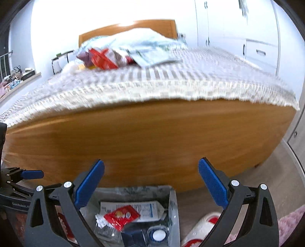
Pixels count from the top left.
1. Between the bin at (172, 209) and the spot at (137, 177), how far is it? Reply in plain English.
The distance is about 11.7 cm.
2. Camera distance of the spot at (219, 95)? Reply in plain English.
13.9 cm or so.
3. Is the bin at (172, 209) nearer than 10 cm to the camera or not?
no
4. Distance, the spot at (192, 64) to the spot at (114, 143)? Reply in plain English.
Roughly 24.0 cm.
5. Depth to the spot at (174, 80), please. Reply in plain English.
Roughly 14.9 cm from the viewpoint.
6. dist the spot at (200, 40) to the spot at (104, 69)? Reply in plain English.
My estimate is 217.7 cm.
7. Checking: how far is the spot at (219, 95) from the spot at (174, 80)? Reply in plain English.
Roughly 6.7 cm in a straight line.
8. Which of the spot at (114, 143) and the spot at (137, 177) is at the greater distance from the camera? Reply in plain English.
Probably the spot at (137, 177).
